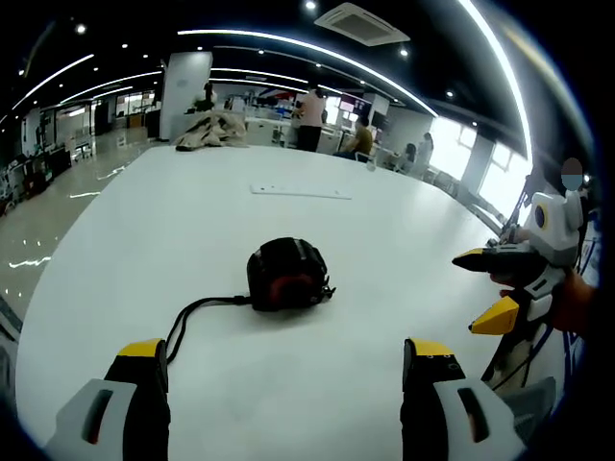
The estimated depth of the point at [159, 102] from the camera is 354.4 centimeters.
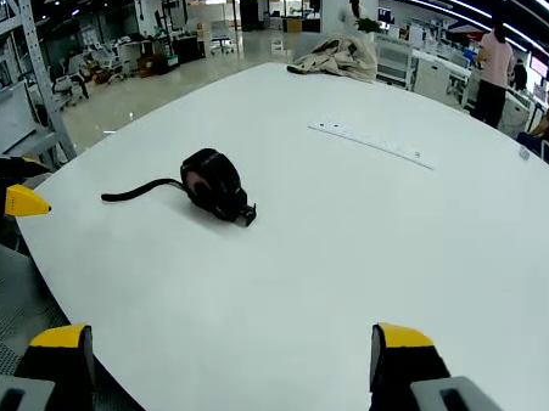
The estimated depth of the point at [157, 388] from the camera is 18.5 centimeters.
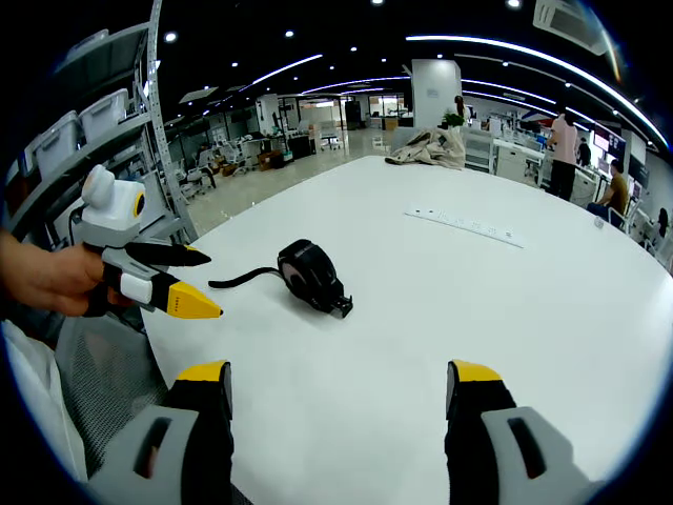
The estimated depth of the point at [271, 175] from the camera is 381.1 centimeters.
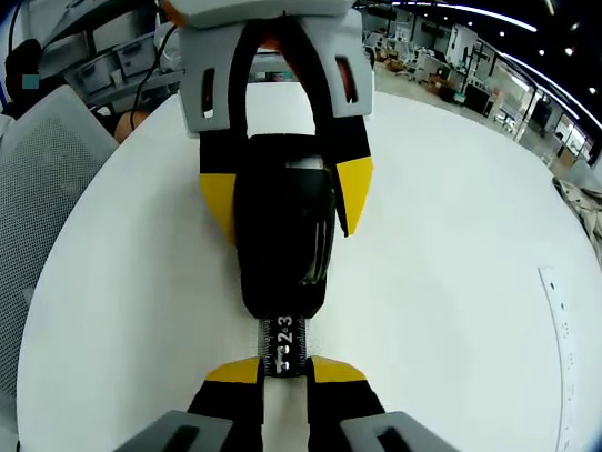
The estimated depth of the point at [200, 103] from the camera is 9.8 centimeters.
